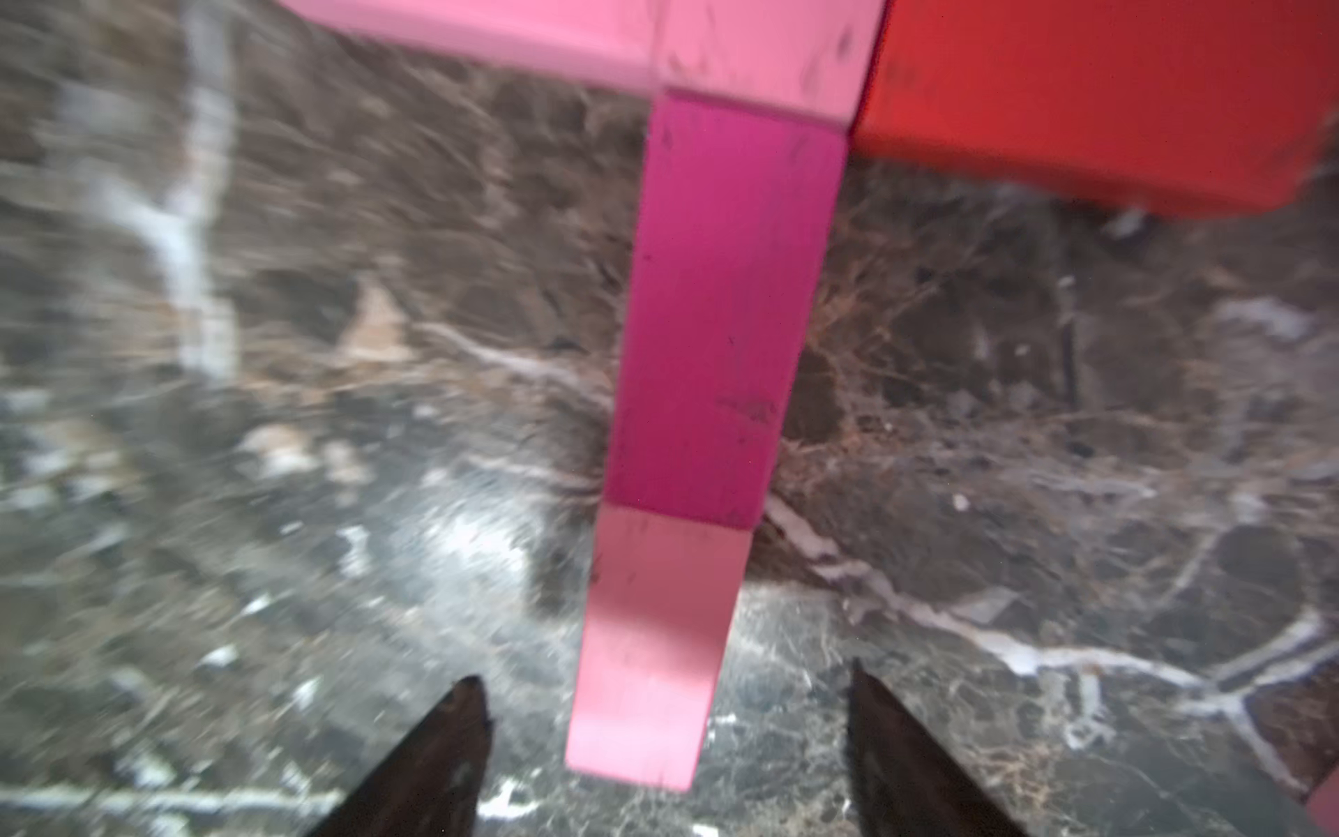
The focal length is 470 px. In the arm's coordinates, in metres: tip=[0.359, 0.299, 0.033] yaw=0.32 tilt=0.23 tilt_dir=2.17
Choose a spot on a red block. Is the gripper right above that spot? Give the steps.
Red block: at (1086, 95)
Spot straight below the gripper: (666, 697)
Error right in the image ~ 0.057 m
Error up in the image ~ 0.098 m
Image right, in the arm's axes = (cos(yaw), sin(yaw)) = (cos(0.32), sin(0.32)) = (0.949, 0.315)
Image up, in the arm's axes = (-sin(yaw), cos(yaw)) = (-0.315, 0.949)
Move = error right * image right + error up * image up = 0.057 * (0.949, 0.315) + 0.098 * (-0.315, 0.949) = (0.023, 0.111) m
New position = tip + move = (0.359, 0.299) + (0.023, 0.111) = (0.382, 0.410) m
Distance to move = sqrt(0.023**2 + 0.111**2) = 0.113 m
Lined up (within 0.02 m)? 0.113 >= 0.02, so no
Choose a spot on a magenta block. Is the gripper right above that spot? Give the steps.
Magenta block: at (716, 312)
Spot straight below the gripper: (666, 697)
Error right in the image ~ 0.008 m
Error up in the image ~ 0.071 m
Image right, in the arm's axes = (cos(yaw), sin(yaw)) = (cos(0.32), sin(0.32)) = (0.949, 0.315)
Image up, in the arm's axes = (-sin(yaw), cos(yaw)) = (-0.315, 0.949)
Move = error right * image right + error up * image up = 0.008 * (0.949, 0.315) + 0.071 * (-0.315, 0.949) = (-0.015, 0.070) m
New position = tip + move = (0.359, 0.299) + (-0.015, 0.070) = (0.344, 0.369) m
Distance to move = sqrt((-0.015)**2 + 0.070**2) = 0.072 m
Lined up (within 0.02 m)? 0.072 >= 0.02, so no
